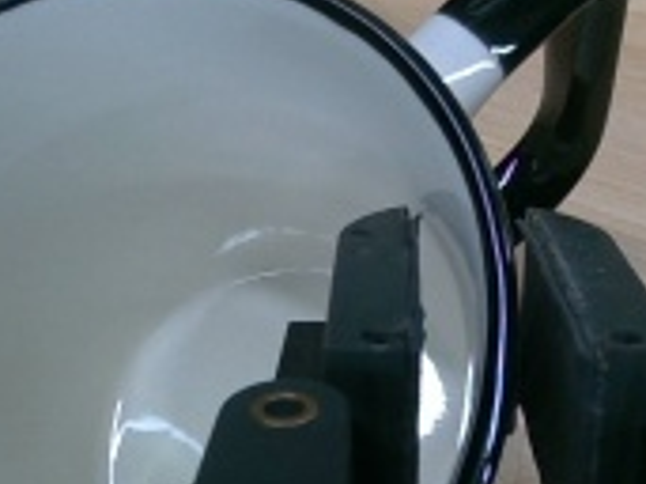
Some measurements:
Find how much deeper pixel (x=527, y=455) is than pixel (x=47, y=103) in this image. (in meters) Just the number.
0.049
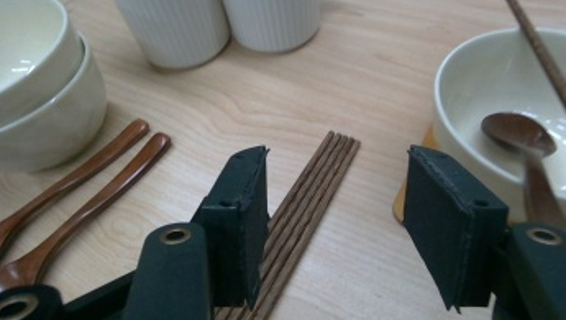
Find how much deeper the glossy cream bowl seen at (x=535, y=109) is than the dark wooden spoon seen at (x=524, y=146) in this image. (in meters) Just the number.
0.040
